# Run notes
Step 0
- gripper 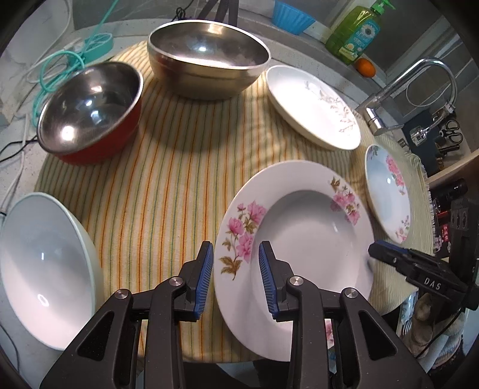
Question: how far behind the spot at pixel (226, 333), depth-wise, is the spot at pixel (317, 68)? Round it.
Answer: About 24 centimetres.

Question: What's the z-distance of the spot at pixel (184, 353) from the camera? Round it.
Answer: About 11 centimetres.

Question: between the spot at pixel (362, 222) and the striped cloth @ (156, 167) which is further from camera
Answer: The spot at pixel (362, 222).

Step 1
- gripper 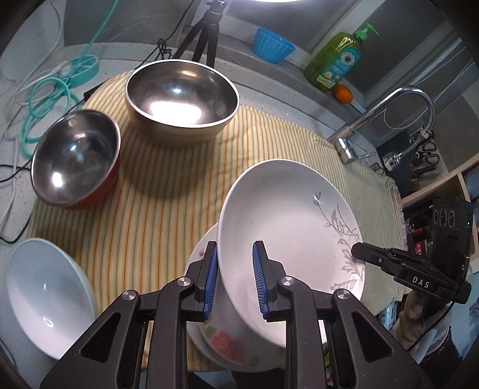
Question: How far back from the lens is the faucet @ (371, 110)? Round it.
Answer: About 30 centimetres.

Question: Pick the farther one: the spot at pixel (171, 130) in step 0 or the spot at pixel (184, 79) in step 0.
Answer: The spot at pixel (171, 130) in step 0.

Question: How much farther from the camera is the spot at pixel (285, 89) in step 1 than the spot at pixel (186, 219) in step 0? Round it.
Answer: 27 centimetres.

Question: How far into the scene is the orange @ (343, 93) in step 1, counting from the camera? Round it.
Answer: About 44 centimetres.

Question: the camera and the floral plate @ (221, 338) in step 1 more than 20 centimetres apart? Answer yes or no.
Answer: No.

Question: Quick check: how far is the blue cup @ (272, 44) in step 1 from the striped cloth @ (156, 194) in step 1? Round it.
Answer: About 42 centimetres.

